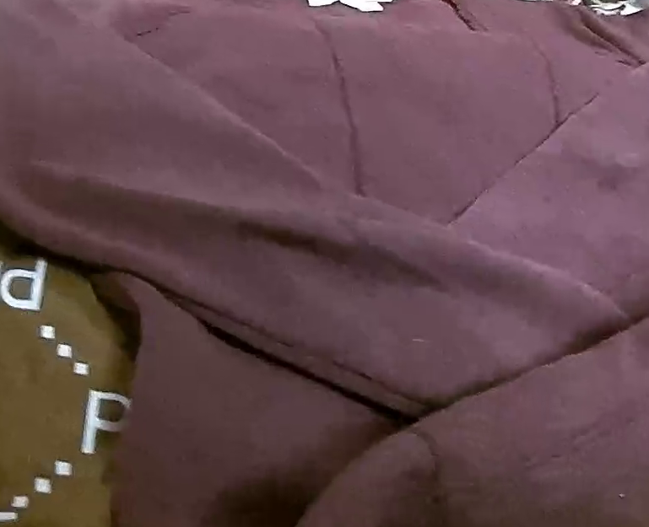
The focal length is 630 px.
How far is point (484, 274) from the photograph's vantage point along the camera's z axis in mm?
229

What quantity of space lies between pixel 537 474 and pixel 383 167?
172mm

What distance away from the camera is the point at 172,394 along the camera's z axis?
0.19 m

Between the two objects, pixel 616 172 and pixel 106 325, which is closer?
pixel 106 325

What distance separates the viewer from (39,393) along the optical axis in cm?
18.9

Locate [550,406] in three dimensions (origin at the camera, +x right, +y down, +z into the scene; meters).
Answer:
(0.065, 0.038, 0.165)

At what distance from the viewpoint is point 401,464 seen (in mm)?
146

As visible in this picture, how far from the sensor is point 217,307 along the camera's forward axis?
0.21m

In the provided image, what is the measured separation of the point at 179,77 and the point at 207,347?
5.14 inches

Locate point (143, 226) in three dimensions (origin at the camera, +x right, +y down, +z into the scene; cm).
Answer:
(-6.4, -1.5, 21.4)

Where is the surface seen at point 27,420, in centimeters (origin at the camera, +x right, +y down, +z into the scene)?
(-9.6, 4.8, 18.0)

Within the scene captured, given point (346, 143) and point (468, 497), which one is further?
point (346, 143)

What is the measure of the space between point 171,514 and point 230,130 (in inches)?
6.23

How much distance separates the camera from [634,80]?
33.2 cm

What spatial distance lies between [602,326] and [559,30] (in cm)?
29.1

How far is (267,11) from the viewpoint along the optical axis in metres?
0.32

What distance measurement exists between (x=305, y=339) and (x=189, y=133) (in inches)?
3.98

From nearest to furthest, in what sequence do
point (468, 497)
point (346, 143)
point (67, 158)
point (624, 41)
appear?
point (468, 497) → point (67, 158) → point (346, 143) → point (624, 41)

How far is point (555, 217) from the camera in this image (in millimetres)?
295

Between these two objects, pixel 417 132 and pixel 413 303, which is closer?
pixel 413 303

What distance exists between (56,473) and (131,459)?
27mm

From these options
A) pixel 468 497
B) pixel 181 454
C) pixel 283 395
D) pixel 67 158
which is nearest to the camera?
pixel 468 497

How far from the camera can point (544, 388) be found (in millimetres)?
170
